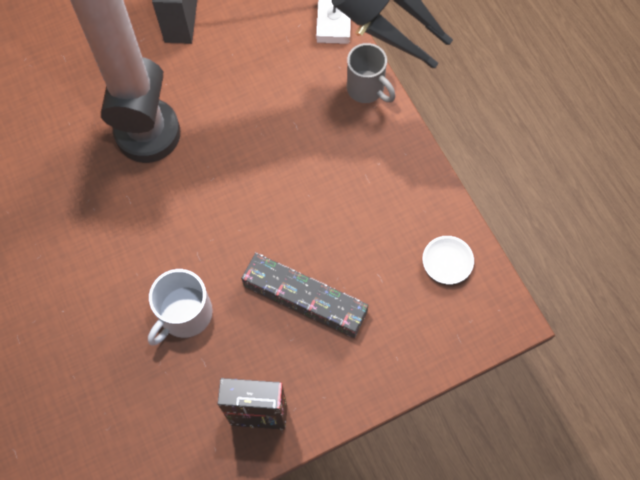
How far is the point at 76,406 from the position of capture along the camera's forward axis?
1373 millimetres

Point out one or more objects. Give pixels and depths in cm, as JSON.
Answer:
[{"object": "box", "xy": [305, 295], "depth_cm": 139.0}]

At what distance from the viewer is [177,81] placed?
5.185 ft

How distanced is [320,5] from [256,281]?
0.539 metres

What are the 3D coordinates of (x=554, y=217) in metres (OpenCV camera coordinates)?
(0.590, -0.057, 2.240)

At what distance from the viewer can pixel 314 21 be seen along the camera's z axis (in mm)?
1623

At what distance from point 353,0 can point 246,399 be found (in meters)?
0.542

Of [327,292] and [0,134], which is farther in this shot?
[0,134]

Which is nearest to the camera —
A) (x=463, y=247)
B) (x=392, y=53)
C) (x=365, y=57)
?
(x=463, y=247)

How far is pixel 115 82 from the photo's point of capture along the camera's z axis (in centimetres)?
132.2

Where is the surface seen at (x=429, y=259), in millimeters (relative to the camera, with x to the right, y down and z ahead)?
(178, 32, 1445)

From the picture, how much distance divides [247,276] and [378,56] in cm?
44.5

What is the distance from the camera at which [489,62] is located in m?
2.406

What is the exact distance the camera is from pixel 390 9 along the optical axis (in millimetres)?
2471

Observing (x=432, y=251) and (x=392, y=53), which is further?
(x=392, y=53)

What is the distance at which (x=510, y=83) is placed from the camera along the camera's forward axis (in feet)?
7.813

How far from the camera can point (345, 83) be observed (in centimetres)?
157.5

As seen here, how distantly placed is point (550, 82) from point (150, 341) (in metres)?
1.469
